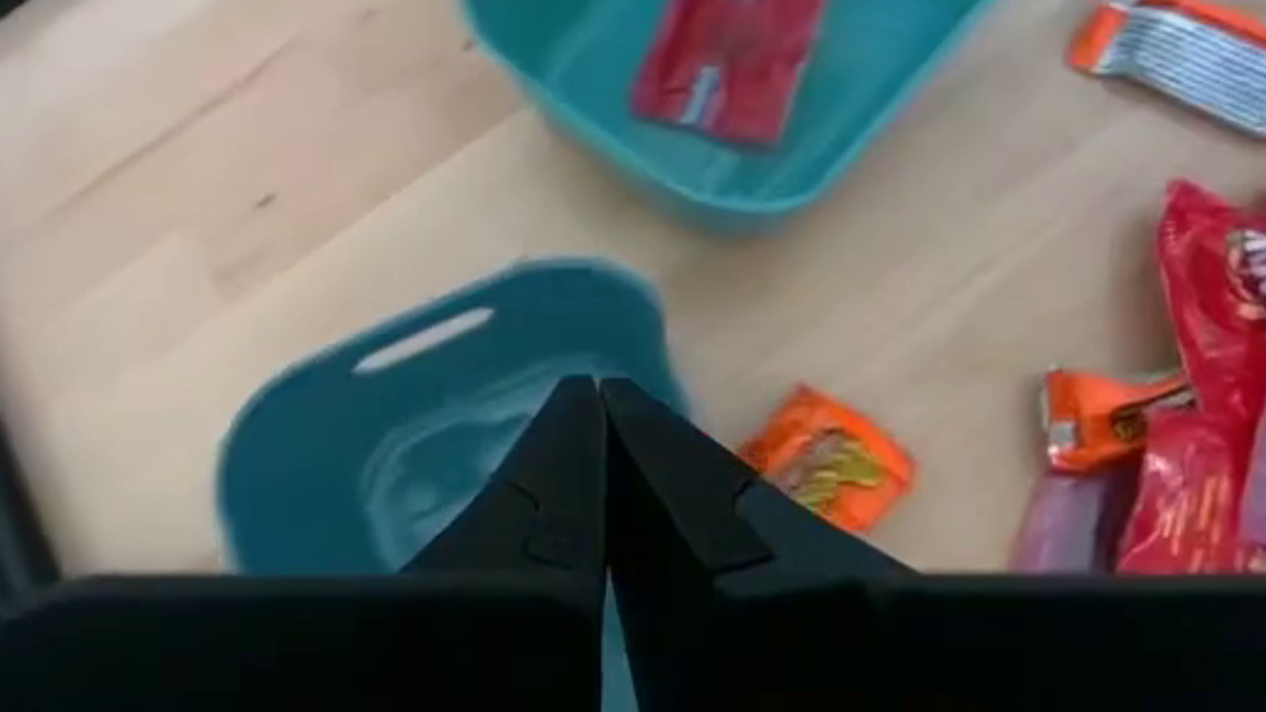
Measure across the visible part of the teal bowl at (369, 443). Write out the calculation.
True size ≈ 14.3 cm
Edge pixels: (222, 523), (662, 322)
Apparent size = √((662 - 222)² + (523 - 322)²) = 484 px
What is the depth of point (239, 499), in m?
0.240
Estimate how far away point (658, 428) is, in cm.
8.7
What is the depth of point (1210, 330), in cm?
24.9
